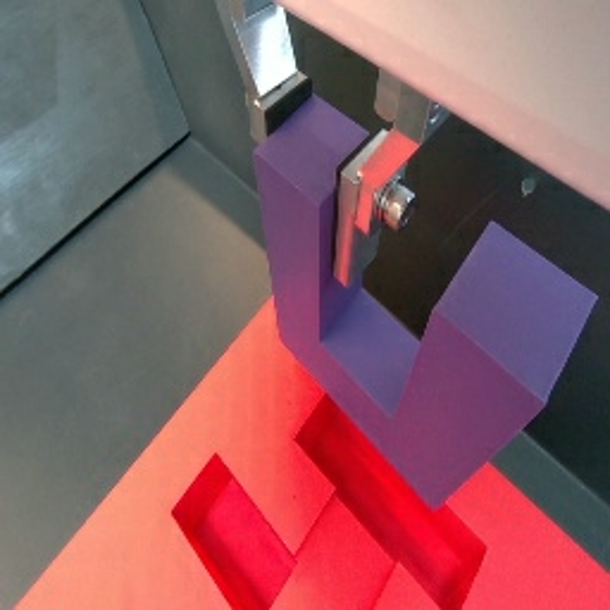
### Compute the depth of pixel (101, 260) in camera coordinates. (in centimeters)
35.1 centimeters.

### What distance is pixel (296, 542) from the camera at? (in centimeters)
19.4 centimeters.

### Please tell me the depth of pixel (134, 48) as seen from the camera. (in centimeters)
38.8 centimeters.

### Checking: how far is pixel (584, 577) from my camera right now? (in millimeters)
180 millimeters.

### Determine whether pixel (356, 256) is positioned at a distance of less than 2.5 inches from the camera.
No.

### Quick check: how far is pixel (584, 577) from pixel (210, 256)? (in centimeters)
30.8 centimeters.

